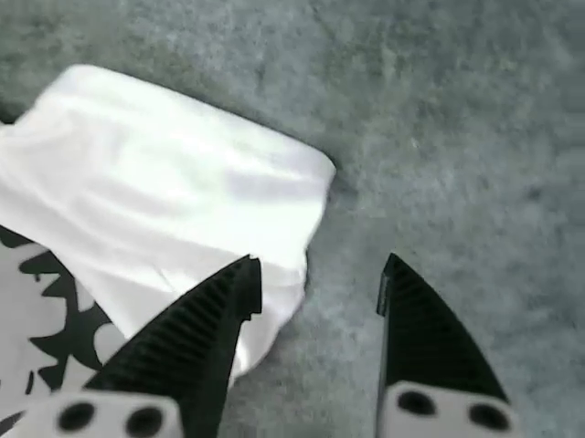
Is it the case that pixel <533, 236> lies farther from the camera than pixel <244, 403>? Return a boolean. False
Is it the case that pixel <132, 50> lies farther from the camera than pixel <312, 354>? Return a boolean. False
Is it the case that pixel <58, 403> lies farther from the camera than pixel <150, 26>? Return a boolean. False
